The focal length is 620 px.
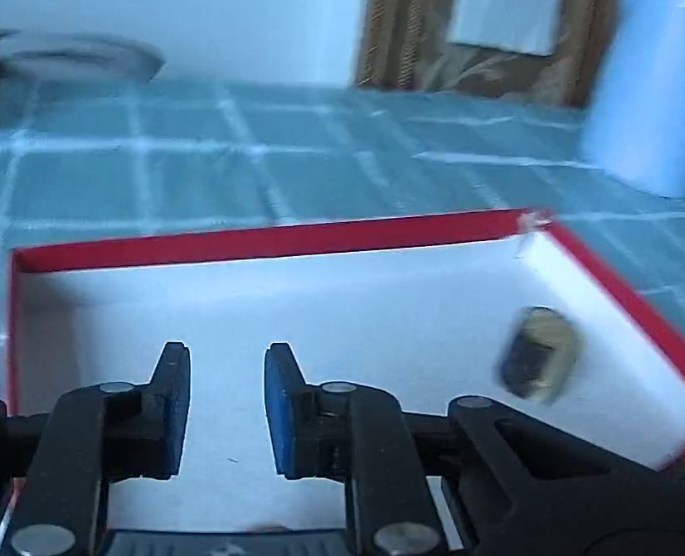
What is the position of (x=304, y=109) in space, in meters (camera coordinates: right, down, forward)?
(-0.035, -0.162, 0.586)

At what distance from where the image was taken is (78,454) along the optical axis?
0.251 ft

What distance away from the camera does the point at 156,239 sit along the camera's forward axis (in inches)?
11.43

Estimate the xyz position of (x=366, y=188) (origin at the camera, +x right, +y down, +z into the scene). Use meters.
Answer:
(0.018, -0.067, 0.466)

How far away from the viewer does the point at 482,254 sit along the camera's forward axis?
38.8cm

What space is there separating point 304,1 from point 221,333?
0.558 metres

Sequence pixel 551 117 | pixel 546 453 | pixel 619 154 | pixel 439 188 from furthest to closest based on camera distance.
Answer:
pixel 551 117, pixel 619 154, pixel 439 188, pixel 546 453

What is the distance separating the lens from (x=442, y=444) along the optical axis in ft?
0.322

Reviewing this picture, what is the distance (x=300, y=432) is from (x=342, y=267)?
240 mm

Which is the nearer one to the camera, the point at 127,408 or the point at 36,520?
the point at 36,520

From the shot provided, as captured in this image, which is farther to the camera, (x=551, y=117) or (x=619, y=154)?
(x=551, y=117)

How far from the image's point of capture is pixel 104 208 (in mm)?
367

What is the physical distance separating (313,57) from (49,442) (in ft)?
2.434

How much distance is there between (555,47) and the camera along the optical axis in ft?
2.764

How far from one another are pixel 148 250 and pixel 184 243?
18 millimetres

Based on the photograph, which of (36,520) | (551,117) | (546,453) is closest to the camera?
(36,520)

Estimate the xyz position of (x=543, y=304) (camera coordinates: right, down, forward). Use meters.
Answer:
(0.125, 0.018, 0.370)

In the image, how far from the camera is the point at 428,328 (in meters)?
0.327

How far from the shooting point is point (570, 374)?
1.050ft

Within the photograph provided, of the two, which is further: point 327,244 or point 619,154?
point 619,154

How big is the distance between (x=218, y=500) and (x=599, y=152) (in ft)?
1.859

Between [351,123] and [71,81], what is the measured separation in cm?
27.7

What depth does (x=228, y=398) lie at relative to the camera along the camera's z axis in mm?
257
